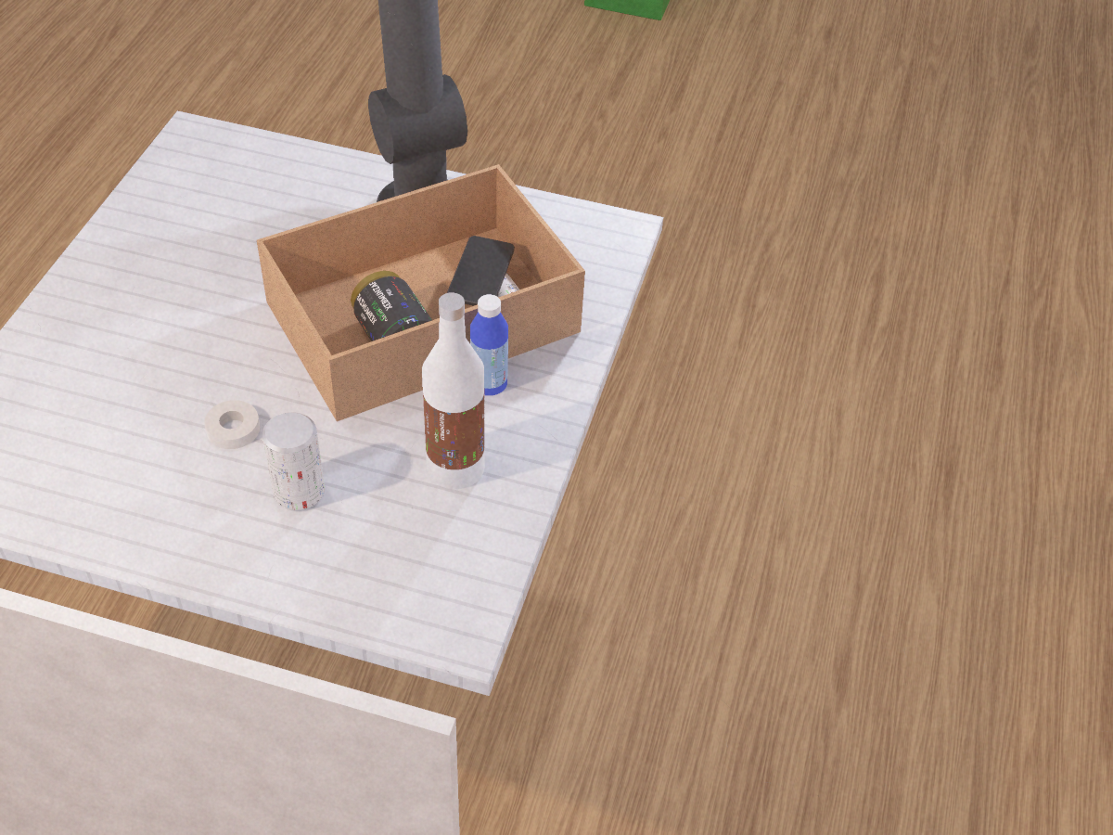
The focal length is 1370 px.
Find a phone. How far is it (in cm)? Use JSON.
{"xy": [481, 269], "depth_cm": 196.6}
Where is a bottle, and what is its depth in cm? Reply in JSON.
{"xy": [454, 402], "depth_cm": 165.7}
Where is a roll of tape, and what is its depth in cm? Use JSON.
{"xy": [235, 434], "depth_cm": 180.5}
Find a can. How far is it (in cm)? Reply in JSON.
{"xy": [294, 460], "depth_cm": 167.3}
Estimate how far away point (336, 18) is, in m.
3.895
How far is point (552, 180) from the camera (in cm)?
345.4
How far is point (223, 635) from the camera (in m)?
2.541
